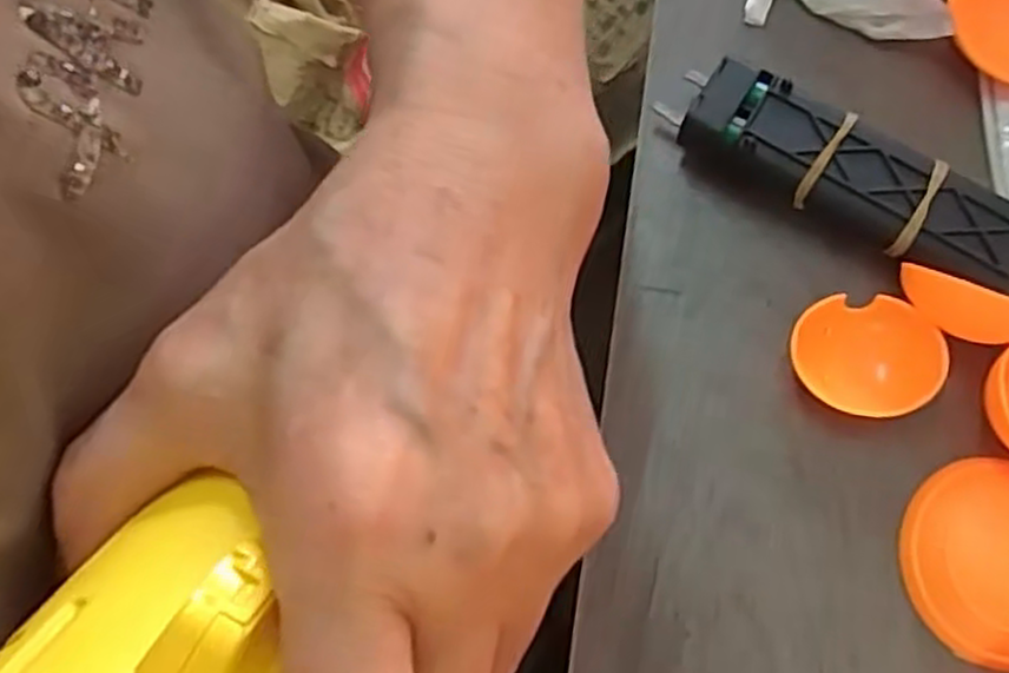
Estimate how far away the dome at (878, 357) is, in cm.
26.0
